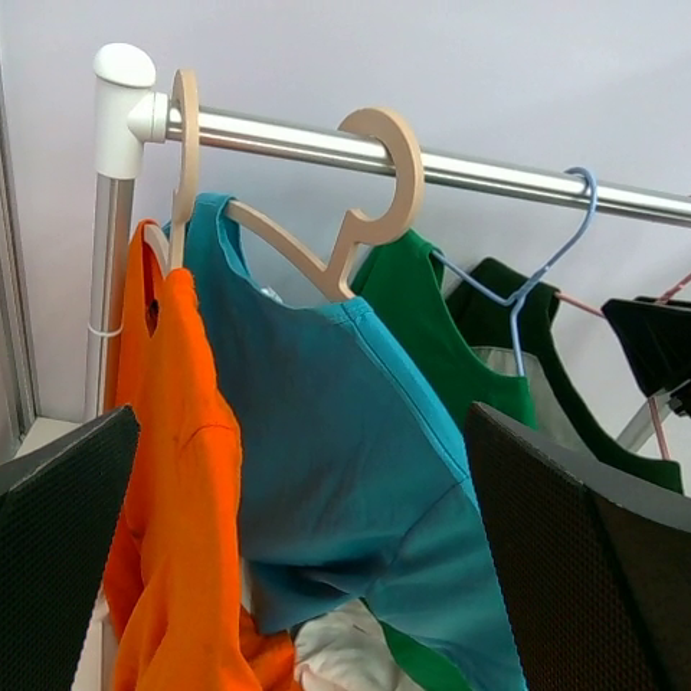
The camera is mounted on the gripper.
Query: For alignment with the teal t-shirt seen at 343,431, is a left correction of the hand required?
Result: no
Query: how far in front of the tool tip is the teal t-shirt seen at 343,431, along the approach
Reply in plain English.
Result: The teal t-shirt seen at 343,431: 13.1 cm.
